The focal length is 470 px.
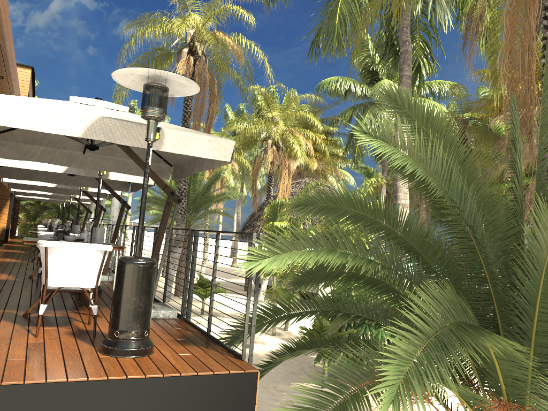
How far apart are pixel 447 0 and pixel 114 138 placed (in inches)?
383

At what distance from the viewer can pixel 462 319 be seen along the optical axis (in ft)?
9.82

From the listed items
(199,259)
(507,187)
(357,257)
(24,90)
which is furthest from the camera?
(199,259)

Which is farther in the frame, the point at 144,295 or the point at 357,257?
the point at 357,257

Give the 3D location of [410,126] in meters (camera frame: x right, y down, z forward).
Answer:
(1.31, -0.67, 4.57)

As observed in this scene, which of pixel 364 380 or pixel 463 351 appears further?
pixel 364 380

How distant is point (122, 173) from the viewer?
6.46m

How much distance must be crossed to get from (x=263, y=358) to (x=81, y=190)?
5522 millimetres

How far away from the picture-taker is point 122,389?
3.03 metres

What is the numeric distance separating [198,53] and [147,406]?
58.5ft

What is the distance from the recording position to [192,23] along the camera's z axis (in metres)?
16.9

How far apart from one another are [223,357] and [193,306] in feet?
48.6

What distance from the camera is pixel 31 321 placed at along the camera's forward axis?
4415 millimetres

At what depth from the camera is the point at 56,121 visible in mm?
3927

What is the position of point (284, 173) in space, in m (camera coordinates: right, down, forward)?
(0.49, -1.01, 21.02)

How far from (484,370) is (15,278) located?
22.6ft

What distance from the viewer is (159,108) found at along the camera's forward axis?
375cm

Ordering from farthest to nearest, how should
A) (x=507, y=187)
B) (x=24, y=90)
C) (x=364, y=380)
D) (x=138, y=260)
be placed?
(x=507, y=187) > (x=24, y=90) > (x=138, y=260) > (x=364, y=380)

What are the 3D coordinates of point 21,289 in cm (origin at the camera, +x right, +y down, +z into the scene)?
(-342, 127, 644)

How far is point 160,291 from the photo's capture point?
71.0 feet

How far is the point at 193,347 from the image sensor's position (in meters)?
3.98

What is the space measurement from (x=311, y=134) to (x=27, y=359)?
19.2 meters

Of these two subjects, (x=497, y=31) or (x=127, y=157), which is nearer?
(x=127, y=157)
